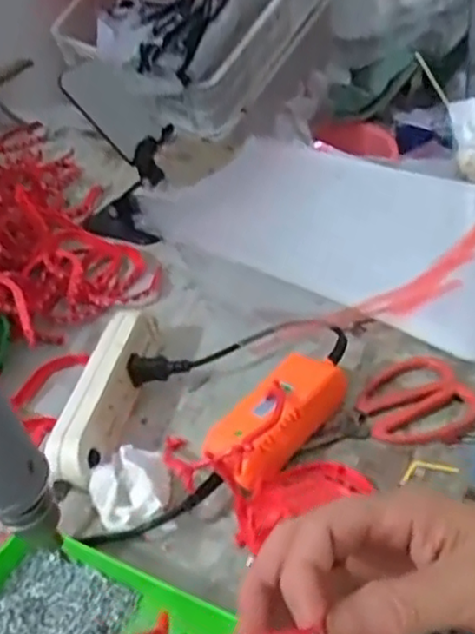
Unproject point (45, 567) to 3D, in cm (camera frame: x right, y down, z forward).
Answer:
(-13.0, 17.0, 45.5)

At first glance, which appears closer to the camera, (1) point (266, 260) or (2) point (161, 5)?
(1) point (266, 260)

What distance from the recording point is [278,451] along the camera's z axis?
1.579ft

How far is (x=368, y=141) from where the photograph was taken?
6.093 ft

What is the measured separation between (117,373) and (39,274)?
0.744 ft

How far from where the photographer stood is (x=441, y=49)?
6.664ft

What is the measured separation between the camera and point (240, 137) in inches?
60.72

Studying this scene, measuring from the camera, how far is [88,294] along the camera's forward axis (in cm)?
72.0

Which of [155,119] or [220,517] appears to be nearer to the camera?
[220,517]

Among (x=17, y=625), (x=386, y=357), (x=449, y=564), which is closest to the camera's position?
(x=449, y=564)

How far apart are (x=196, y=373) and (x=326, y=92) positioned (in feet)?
5.071

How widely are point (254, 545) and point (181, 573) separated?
0.053 metres

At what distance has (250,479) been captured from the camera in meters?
0.472

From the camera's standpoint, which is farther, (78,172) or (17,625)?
(78,172)

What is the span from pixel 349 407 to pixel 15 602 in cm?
27.7

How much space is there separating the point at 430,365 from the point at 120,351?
0.258 m

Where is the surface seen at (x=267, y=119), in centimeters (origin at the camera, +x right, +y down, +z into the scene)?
(7.1, -46.6, 166.5)

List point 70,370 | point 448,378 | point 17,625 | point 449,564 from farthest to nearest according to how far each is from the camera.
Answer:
point 70,370, point 448,378, point 17,625, point 449,564

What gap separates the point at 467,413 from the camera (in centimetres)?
50.3

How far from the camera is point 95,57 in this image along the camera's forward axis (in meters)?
1.558

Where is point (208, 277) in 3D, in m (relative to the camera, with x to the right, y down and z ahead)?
(-0.030, -0.040, 0.729)

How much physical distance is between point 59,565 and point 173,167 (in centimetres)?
70.3

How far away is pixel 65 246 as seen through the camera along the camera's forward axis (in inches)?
30.89
